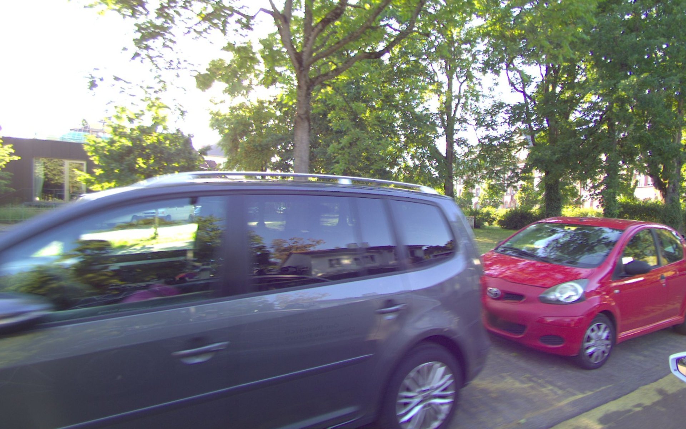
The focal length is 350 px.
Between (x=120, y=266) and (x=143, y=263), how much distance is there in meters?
0.15

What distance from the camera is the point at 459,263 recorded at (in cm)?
237

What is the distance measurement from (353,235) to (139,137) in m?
13.6

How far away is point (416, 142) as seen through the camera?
2115cm

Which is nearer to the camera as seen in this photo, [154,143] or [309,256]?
[309,256]

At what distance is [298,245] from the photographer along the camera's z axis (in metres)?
2.76

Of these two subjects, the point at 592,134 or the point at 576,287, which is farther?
the point at 592,134

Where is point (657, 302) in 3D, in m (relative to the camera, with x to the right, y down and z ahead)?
(3.68, 0.97, 4.16)

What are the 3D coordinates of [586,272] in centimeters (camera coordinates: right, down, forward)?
(246, 55, 360)

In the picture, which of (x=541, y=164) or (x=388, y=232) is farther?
(x=541, y=164)

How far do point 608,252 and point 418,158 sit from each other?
56.3 feet

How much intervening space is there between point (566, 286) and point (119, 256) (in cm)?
412

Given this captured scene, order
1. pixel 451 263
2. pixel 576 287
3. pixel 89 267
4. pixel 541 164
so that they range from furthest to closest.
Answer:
pixel 541 164 > pixel 576 287 > pixel 89 267 > pixel 451 263

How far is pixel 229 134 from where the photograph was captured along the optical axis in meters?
24.2

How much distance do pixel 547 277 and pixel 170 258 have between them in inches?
143

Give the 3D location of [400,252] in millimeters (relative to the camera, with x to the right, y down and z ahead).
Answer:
(339, 210, 2160)

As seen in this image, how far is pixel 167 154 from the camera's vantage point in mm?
13631

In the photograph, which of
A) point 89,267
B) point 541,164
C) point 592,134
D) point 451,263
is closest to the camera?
point 451,263

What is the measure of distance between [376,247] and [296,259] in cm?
87

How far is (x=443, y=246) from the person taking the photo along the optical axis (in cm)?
240

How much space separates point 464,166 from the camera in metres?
34.2

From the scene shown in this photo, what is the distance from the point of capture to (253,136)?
23071mm

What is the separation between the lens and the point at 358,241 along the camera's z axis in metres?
2.08
